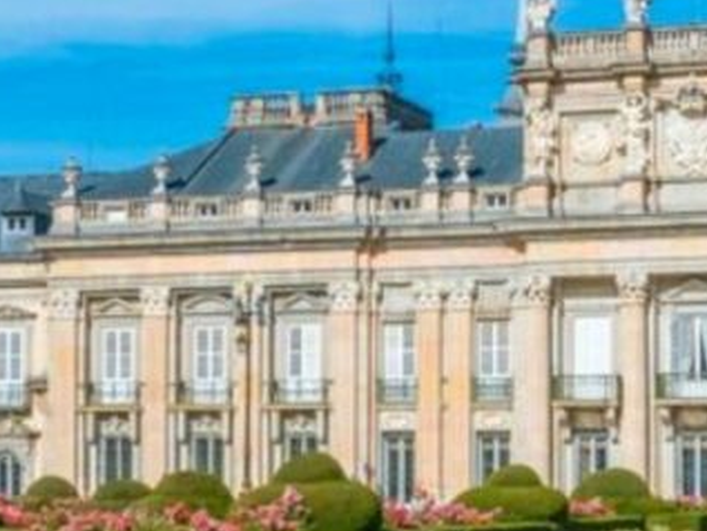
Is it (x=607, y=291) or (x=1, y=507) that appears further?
(x=607, y=291)

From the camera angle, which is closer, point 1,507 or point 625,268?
point 1,507

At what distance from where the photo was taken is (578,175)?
180 feet

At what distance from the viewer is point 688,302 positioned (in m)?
53.7

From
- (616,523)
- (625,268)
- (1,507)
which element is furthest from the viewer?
(625,268)

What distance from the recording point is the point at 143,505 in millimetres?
39247

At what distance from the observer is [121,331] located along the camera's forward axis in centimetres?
5880

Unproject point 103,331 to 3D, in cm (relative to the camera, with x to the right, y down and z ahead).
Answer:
(-613, 163, 5892)

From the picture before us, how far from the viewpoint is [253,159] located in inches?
2276

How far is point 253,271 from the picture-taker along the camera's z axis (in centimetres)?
5726

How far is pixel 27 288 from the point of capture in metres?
60.4

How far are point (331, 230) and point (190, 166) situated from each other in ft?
18.5

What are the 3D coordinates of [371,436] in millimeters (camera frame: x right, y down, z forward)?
(422, 4004, 55776)

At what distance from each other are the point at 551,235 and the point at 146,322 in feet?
34.6

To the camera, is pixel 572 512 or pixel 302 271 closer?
pixel 572 512

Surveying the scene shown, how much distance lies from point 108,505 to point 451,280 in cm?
1558

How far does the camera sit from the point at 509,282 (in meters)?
55.0

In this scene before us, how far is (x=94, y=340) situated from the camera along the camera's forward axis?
58920mm

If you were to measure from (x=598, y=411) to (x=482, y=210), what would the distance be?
5.50 m

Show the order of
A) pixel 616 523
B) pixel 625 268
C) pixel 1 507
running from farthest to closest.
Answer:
pixel 625 268 → pixel 616 523 → pixel 1 507

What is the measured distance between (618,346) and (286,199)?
353 inches

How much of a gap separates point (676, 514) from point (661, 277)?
8757 mm

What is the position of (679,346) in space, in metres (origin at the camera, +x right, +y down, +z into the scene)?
(7.41, 1.85, 53.89)
